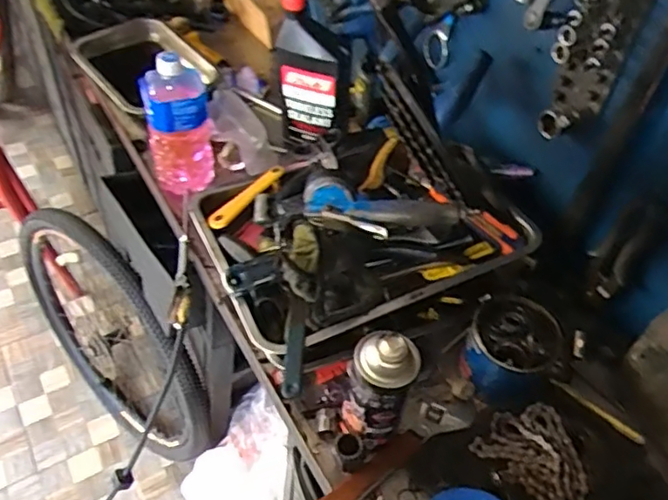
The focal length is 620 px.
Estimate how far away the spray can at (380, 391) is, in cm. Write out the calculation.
Edge pixels: (410, 339), (365, 450)
Real size ≈ 12.4 cm
Apparent size = √((410 - 365)² + (450 - 339)²) = 120 px
Depth = focal length · real size / apparent size = 620 · 12.4 / 120 = 64.1 cm
